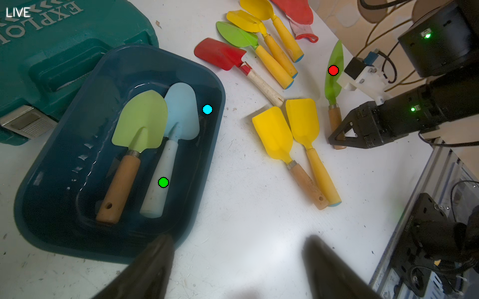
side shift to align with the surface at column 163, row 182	left by 101 millimetres
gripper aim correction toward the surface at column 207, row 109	left by 54 millimetres / up by 14 millimetres
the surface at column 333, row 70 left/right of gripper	right
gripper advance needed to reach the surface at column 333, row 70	296 millimetres
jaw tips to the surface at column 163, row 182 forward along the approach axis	117 millimetres
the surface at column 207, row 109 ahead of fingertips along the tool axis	225 millimetres
